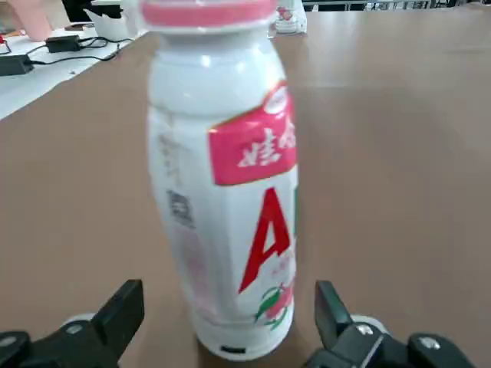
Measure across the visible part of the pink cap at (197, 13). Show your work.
Physical size ≈ 3.5 cm
Edge pixels: (143, 13), (272, 13)
Size in pixels = 272 − 143 = 129 px
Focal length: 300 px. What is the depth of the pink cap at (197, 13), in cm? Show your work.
Distance = focal length × physical size / size in pixels = 300 × 3.5 / 129 = 8.1 cm
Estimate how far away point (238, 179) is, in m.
0.094
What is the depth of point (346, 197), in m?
0.292
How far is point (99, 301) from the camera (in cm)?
21.7
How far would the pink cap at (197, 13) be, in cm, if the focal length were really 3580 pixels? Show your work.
Distance = focal length × physical size / size in pixels = 3580 × 3.5 / 129 = 97.1 cm
